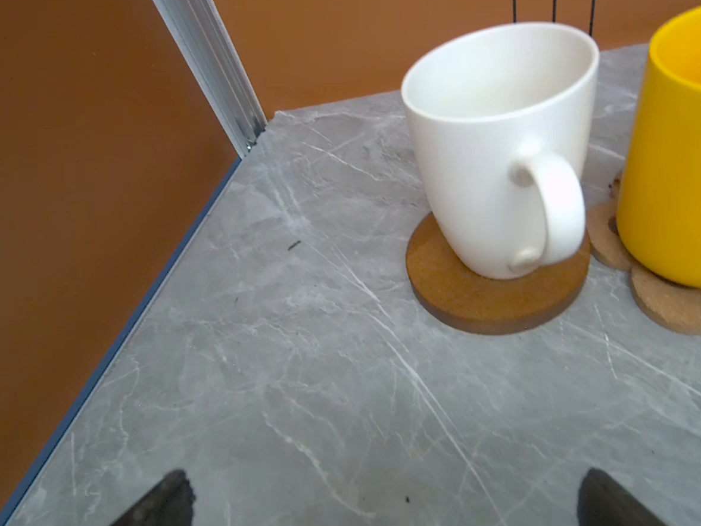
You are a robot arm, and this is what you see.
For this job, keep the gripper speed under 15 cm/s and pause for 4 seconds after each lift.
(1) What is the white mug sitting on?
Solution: The white mug is on a round brown coaster.
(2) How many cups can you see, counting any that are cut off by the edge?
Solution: Two
(3) Estimate the camera's range to the brown disc near (x=483, y=298).
Solution: approximately 21.8 cm
(4) I'd like the distance from the camera to the spot at pixel (x=650, y=237).
Solution: approximately 18.2 cm
(5) Work out which of the spot at pixel (x=611, y=155) and the white cup near (x=497, y=151) is closer to the camera.
Solution: the white cup near (x=497, y=151)
(6) From the camera's point of view, is the tan paw-shaped coaster near (x=695, y=306) or the spot at pixel (x=298, y=242) farther away?
Solution: the spot at pixel (x=298, y=242)
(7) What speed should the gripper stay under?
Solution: 15 cm/s
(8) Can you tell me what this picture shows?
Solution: A white mug and a yellow cup stand on brown coasters on a grey marble-patterned surface, with orange-brown panels around it.
